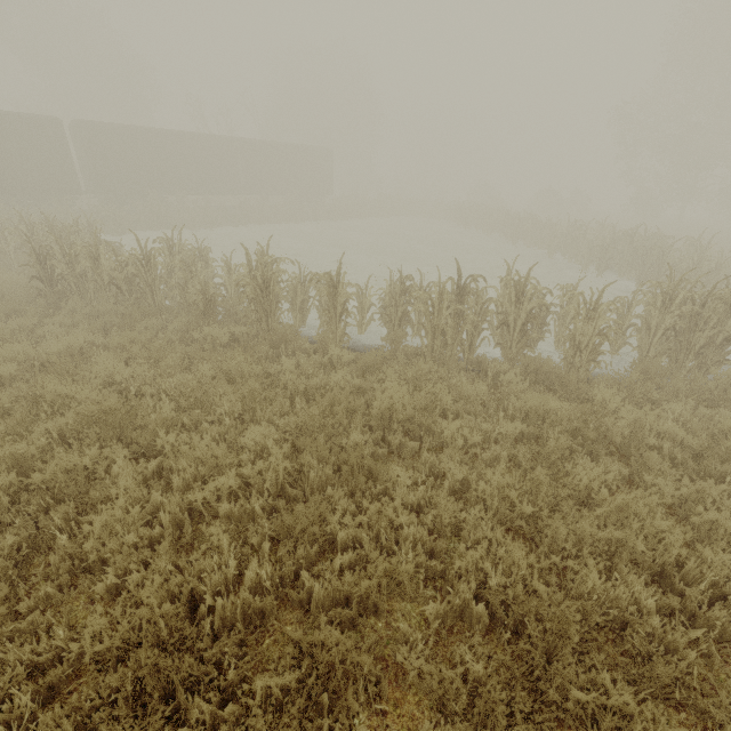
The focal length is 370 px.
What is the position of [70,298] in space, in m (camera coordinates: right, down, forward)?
(-6.87, -1.55, 8.50)

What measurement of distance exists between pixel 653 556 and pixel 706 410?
4.06m

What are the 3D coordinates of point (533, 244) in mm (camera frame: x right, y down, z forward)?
(9997, -7150, 21688)

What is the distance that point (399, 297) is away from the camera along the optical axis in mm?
7719

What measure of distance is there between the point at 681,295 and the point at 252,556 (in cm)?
811

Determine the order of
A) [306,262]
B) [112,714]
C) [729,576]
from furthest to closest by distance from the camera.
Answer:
[306,262], [729,576], [112,714]

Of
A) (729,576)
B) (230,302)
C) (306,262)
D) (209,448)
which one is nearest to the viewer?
(729,576)

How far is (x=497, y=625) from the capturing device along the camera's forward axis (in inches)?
118

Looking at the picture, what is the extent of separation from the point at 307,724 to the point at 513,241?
79.4ft

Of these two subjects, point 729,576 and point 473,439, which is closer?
point 729,576

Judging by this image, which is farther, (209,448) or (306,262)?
(306,262)

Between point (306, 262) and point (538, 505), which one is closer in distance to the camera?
point (538, 505)

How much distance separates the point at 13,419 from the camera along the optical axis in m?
4.21

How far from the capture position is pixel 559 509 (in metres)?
3.73

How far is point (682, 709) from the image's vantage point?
2.59 metres

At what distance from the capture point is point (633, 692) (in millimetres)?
2381

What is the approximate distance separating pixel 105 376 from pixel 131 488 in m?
2.73

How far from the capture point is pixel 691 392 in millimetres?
6016

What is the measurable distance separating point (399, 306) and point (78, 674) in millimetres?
6813

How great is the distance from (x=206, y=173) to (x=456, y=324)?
26123 millimetres

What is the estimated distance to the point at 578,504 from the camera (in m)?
4.10

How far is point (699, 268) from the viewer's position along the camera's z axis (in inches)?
455
